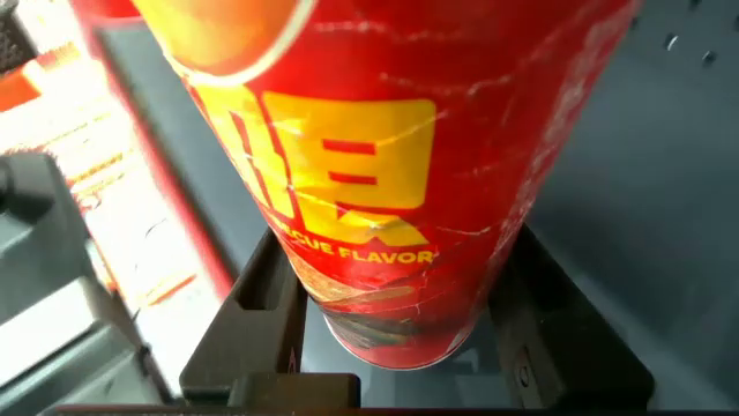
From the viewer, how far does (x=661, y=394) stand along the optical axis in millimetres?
166

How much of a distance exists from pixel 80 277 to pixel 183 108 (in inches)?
7.58

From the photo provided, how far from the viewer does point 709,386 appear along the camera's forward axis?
166 mm

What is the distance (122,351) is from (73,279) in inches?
3.45

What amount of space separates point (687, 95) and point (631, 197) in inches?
3.88

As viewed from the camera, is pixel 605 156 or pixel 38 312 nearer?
pixel 605 156

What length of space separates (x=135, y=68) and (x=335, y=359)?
0.298 m

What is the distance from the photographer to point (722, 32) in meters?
0.228

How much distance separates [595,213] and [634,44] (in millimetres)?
132

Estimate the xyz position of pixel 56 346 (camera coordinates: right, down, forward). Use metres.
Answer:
(-0.241, 0.108, 0.291)

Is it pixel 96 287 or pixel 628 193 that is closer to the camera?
pixel 628 193

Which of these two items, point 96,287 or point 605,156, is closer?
point 605,156

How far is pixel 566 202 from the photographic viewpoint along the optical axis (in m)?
0.221

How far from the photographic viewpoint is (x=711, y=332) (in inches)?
7.00

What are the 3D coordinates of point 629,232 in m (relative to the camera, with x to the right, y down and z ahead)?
(0.145, 0.014, 0.208)

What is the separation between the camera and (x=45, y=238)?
374mm

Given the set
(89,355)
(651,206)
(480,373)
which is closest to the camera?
(480,373)

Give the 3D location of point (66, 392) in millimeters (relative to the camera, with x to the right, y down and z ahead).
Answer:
(-242, 149, 303)

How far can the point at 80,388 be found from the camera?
307mm

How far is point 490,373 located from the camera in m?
0.174

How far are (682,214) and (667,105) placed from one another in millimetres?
88

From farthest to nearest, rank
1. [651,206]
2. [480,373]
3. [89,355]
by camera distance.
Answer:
[89,355]
[651,206]
[480,373]

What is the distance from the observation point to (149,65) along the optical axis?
12.69 inches
